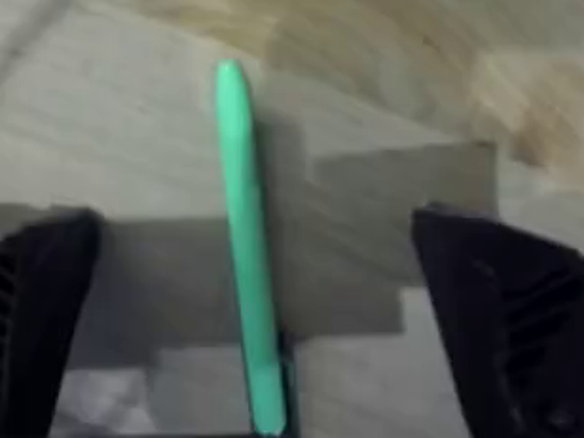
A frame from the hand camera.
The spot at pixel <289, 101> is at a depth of 7.8 inches.
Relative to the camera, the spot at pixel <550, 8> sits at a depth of 7.7 inches.
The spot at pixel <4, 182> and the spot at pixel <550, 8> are 6.5 inches apart.
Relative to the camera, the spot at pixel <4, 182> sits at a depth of 7.8 inches.
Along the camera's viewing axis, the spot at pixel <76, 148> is 7.8 inches out.
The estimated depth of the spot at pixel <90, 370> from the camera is 8.6 inches.
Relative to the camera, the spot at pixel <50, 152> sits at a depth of 7.8 inches.
